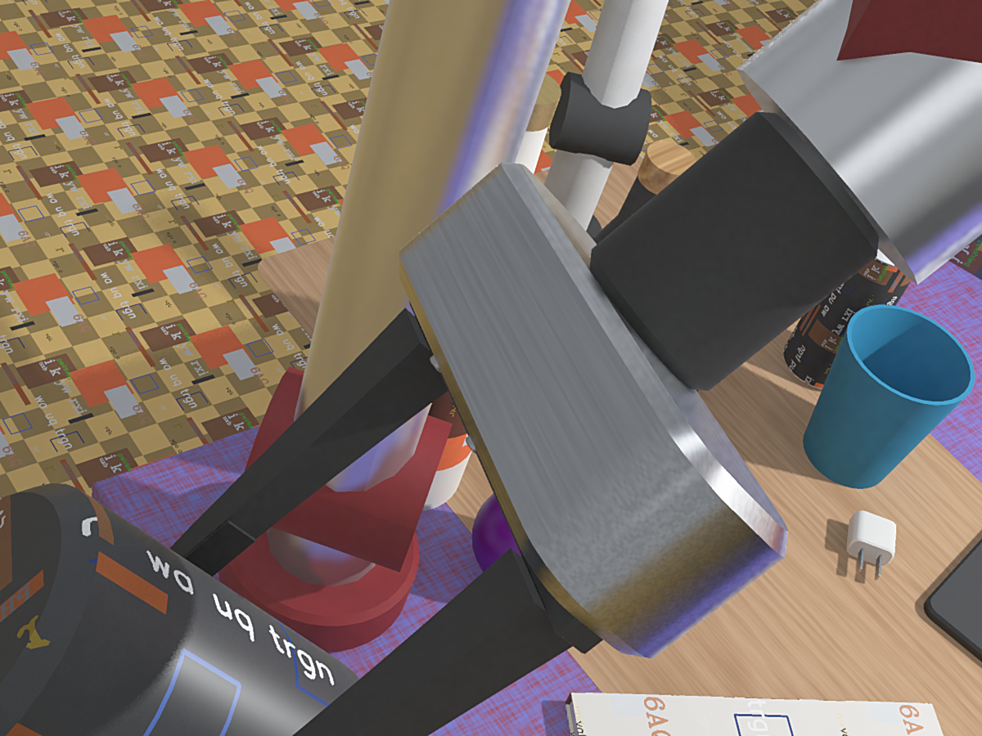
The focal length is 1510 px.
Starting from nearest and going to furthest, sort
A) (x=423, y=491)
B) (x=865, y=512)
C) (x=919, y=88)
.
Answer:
(x=919, y=88) < (x=423, y=491) < (x=865, y=512)

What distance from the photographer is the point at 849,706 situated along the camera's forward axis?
35.62 inches

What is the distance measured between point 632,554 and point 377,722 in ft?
0.24

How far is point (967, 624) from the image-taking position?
981 mm

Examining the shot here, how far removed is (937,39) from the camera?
315mm

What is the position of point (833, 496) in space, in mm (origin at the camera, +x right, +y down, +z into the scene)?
(236, 89, 1041)

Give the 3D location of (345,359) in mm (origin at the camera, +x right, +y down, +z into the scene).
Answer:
(-67, -4, 699)

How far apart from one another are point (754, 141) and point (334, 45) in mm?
2046

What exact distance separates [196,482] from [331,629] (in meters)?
0.14

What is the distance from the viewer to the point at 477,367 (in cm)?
35.5

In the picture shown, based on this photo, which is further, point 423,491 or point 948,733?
point 948,733

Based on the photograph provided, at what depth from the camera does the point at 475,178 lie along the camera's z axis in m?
0.60

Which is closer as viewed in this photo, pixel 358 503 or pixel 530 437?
pixel 530 437

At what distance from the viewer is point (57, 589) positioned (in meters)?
0.34

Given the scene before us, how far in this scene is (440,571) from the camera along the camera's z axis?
0.91 m

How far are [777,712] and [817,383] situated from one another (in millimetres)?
297

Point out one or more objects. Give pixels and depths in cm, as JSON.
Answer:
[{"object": "cup", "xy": [871, 412], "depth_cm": 99.0}]

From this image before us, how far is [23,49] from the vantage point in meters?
2.12
